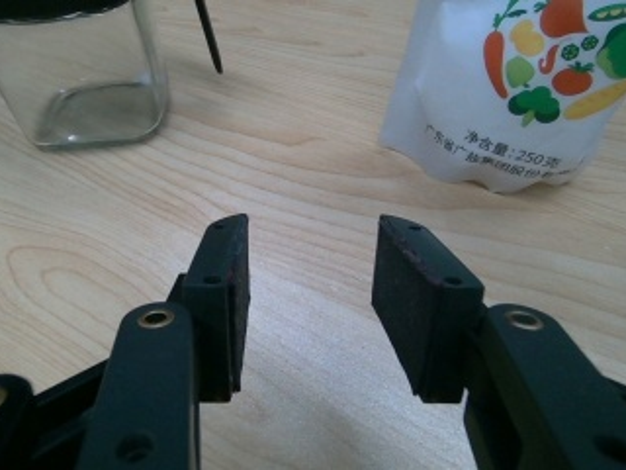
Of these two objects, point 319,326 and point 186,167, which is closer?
point 319,326

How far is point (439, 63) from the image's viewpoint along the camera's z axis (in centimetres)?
17.3

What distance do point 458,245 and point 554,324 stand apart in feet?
0.35

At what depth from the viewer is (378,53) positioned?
0.28 m

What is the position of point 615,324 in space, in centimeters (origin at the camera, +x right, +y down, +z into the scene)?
(10.3, 3.0, 15.4)

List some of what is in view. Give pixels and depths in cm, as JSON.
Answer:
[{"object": "pouch", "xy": [527, 89], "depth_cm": 15.4}, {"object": "jar", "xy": [89, 79], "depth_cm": 18.4}]

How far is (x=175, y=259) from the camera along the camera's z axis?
6.50 inches

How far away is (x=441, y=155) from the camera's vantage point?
0.627 ft

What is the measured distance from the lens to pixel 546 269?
169mm

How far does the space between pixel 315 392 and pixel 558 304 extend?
0.09 meters

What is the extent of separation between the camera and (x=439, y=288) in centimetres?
7.4

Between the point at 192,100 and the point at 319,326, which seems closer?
the point at 319,326

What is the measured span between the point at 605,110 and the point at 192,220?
15.7cm

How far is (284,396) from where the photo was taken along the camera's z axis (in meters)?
0.13

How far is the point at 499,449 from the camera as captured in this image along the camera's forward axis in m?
0.06

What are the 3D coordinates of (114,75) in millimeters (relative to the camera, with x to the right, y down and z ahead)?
(-91, -73, 187)

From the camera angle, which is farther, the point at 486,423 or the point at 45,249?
the point at 45,249

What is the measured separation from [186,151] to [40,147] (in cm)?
7.9
